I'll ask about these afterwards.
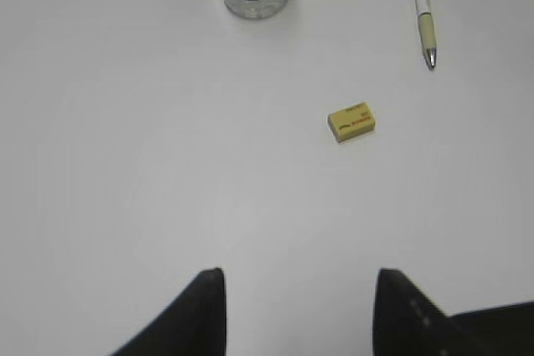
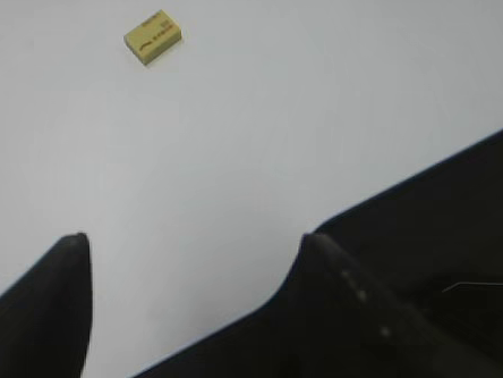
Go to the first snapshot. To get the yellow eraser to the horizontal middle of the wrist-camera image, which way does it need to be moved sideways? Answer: left
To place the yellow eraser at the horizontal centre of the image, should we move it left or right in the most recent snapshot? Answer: right
